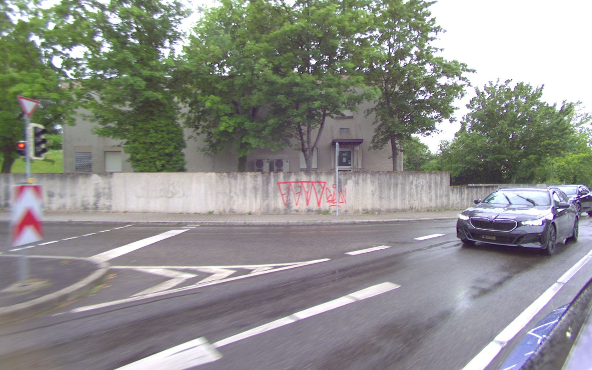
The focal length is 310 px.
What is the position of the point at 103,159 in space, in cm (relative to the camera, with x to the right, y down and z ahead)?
(-1417, -159, 2295)

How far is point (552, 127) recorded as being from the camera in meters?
31.4

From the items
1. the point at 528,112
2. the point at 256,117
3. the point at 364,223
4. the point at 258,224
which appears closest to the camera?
the point at 258,224

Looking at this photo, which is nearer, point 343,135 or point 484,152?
point 343,135

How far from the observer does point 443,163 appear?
4340 centimetres

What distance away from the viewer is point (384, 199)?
51.6ft

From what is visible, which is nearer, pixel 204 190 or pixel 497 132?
pixel 204 190

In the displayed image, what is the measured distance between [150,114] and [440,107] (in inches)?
580

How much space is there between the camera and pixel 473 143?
34.8m

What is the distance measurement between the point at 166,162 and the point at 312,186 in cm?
743

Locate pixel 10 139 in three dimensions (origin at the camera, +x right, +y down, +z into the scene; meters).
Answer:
(-15.65, -2.24, 17.04)

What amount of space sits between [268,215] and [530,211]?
30.9 feet

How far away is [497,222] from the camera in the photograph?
698 centimetres

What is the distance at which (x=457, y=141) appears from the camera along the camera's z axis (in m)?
35.4

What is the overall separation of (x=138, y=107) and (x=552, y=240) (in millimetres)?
15914

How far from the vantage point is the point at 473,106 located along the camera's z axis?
112 ft

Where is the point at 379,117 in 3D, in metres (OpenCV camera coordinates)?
(5.70, -4.00, 20.05)

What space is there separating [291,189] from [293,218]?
188 centimetres

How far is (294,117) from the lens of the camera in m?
13.3

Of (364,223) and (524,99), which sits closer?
(364,223)

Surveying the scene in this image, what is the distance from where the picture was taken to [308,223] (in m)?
12.2

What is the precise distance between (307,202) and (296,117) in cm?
380

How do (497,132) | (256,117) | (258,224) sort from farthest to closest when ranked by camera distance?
(497,132), (256,117), (258,224)
